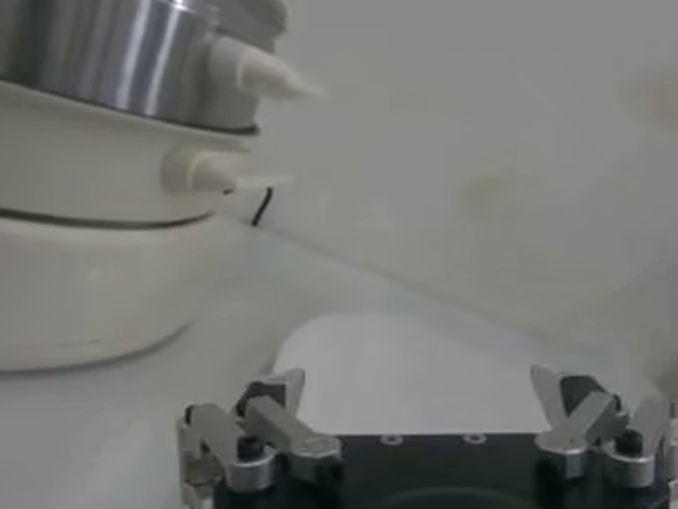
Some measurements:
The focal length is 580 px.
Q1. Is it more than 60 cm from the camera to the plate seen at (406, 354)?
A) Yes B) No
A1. B)

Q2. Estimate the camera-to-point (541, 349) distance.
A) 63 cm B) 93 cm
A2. A)

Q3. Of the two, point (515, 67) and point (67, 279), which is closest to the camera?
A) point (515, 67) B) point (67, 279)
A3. B)

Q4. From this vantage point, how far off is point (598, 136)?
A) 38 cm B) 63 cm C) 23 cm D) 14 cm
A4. B)

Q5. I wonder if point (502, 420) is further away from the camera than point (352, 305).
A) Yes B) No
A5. B)

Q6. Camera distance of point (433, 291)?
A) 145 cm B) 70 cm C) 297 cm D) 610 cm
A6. B)

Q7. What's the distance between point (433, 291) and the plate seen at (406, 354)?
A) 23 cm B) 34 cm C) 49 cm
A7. A)

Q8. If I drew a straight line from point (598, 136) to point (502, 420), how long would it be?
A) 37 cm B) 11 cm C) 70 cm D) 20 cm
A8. A)

